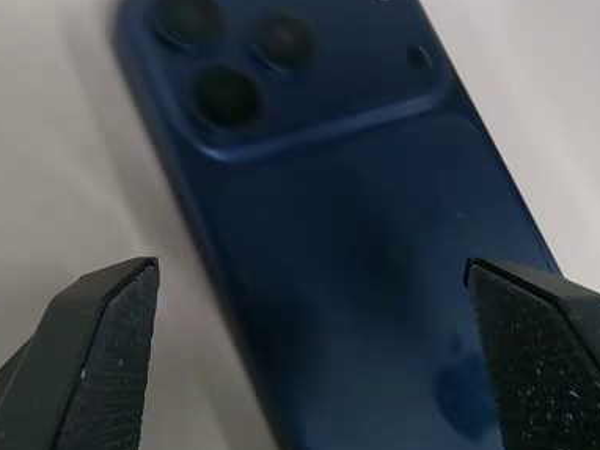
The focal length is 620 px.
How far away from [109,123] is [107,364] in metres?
0.064

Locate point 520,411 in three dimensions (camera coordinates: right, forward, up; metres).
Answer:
(0.030, 0.085, -0.025)

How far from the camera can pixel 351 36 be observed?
0.141 m

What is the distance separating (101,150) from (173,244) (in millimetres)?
24

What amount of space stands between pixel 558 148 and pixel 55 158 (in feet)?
0.420

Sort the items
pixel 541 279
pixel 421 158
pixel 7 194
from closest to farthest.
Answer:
pixel 541 279 → pixel 7 194 → pixel 421 158

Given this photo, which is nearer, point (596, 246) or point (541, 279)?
point (541, 279)

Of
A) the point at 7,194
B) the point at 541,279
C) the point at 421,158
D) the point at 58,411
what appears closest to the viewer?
the point at 58,411

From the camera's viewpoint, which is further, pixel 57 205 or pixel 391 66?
pixel 391 66

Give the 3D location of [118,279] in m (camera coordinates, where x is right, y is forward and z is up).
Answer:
(-0.025, 0.085, -0.007)

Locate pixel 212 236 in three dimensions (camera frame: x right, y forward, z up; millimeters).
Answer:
(-16, 113, -2)

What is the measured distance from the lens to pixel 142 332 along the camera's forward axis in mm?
93

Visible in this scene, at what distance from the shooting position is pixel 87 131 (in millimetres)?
120

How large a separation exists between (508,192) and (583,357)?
83mm

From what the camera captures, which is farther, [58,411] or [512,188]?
[512,188]

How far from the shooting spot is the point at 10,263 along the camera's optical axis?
10.6cm

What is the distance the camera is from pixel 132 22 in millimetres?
121

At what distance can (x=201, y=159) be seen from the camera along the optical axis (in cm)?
11.6

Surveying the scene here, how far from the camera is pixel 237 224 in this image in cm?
11.6

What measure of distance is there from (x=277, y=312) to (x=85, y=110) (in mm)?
55

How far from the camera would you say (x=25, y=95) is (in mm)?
117

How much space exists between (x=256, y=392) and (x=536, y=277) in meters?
0.052

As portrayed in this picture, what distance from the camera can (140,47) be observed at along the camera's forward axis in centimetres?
12.1
